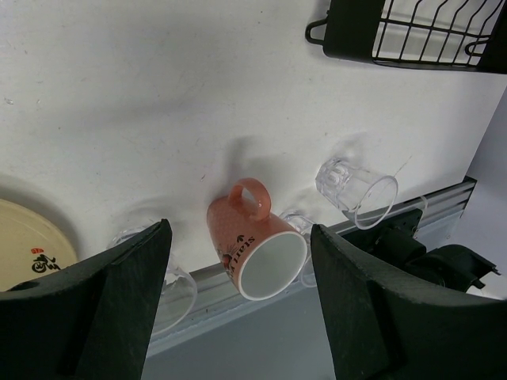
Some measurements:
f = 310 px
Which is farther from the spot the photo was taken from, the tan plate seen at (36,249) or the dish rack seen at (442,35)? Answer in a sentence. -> Between the dish rack seen at (442,35) and the tan plate seen at (36,249), the one that lies farther from the camera is the dish rack.
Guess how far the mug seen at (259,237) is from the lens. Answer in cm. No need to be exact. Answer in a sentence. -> The depth of the mug seen at (259,237) is 24 centimetres.
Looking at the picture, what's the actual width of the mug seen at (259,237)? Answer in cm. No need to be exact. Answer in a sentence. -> The real width of the mug seen at (259,237) is roughly 6 centimetres.
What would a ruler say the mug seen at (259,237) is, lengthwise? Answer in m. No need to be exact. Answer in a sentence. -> The real-world length of the mug seen at (259,237) comes to approximately 0.10 metres.
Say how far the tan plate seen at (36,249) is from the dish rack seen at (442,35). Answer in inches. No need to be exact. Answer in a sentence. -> A string stretched from the tan plate seen at (36,249) to the dish rack seen at (442,35) would measure 18 inches.
